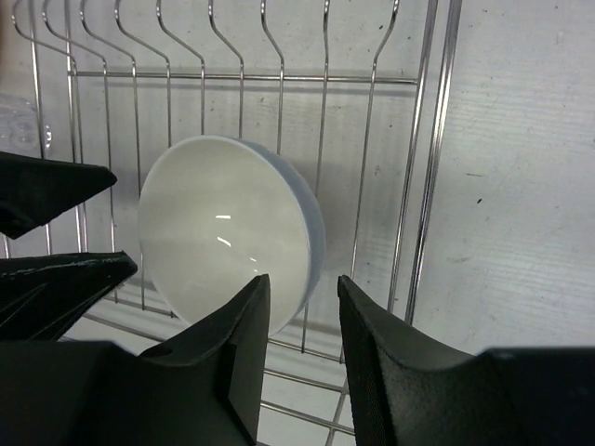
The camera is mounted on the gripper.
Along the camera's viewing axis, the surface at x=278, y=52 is 0.26 meters out.
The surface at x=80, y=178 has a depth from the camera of 0.23 meters.
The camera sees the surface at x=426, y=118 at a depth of 0.24 meters.
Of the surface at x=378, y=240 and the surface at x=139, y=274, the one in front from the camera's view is the surface at x=378, y=240.
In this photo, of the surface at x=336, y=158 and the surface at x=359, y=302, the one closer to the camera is the surface at x=359, y=302.
